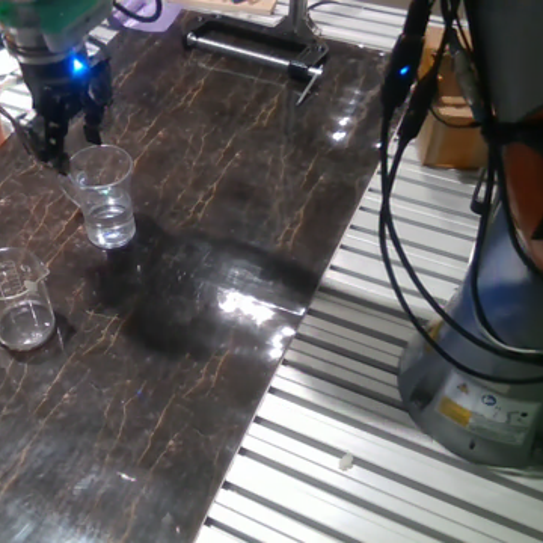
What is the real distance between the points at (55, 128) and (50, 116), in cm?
2.8
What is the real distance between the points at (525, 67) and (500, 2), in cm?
4.7
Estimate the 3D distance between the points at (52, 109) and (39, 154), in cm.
5.4
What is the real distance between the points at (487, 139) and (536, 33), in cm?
9.2
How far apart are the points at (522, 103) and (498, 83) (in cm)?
2.4
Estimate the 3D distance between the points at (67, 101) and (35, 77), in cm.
5.6
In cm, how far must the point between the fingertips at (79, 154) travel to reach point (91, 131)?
3.3
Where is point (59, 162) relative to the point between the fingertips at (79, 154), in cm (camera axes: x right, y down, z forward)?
-1.8, 1.5, -3.6
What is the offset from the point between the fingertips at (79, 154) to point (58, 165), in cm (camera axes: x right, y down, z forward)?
-2.0, 1.9, -3.6
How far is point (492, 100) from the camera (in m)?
0.505
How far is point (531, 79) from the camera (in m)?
0.470
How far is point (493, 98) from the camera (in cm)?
50.2
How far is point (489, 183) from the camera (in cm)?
54.6
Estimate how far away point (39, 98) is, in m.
0.757
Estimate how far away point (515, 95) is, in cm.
48.3
